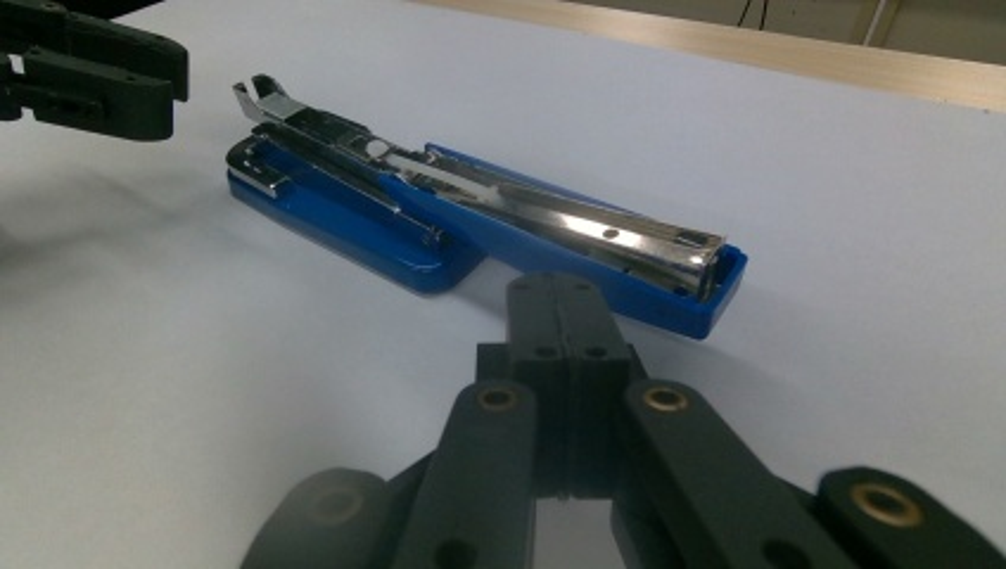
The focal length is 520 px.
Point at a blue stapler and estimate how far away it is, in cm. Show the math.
Position in the image: (423, 209)
Endpoints: (452, 286), (493, 167)
Size in pixels = sqrt((493 - 452)^2 + (286 - 167)^2) = 126 px
True size: about 4.2 cm
Depth = focal length * true size / size in pixels = 520 * 4.2 / 126 = 17.3 cm
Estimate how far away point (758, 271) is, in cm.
16.9
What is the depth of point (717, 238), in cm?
12.2
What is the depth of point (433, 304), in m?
0.173
